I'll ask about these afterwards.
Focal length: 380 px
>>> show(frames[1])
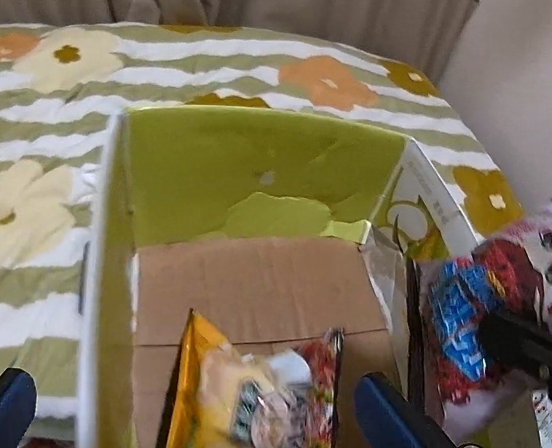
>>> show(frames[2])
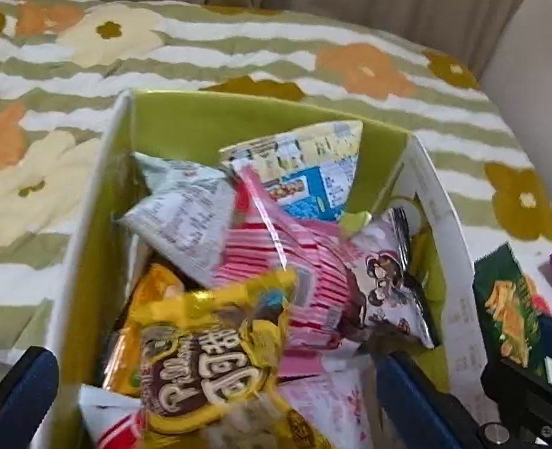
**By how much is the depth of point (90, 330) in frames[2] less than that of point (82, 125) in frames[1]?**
46.7 cm.

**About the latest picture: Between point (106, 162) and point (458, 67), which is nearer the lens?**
Point (106, 162).

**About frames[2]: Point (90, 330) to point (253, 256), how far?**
10.4 cm.

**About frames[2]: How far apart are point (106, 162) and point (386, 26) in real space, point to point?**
136.5 cm.

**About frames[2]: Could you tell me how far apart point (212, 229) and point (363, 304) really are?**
11.7 cm.

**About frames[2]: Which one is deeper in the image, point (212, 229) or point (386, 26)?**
Point (386, 26).

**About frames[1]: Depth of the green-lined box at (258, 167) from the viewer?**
30.8 cm.

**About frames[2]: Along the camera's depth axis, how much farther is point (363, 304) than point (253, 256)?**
4.0 cm.

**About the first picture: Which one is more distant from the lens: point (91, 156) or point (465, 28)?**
Point (465, 28).

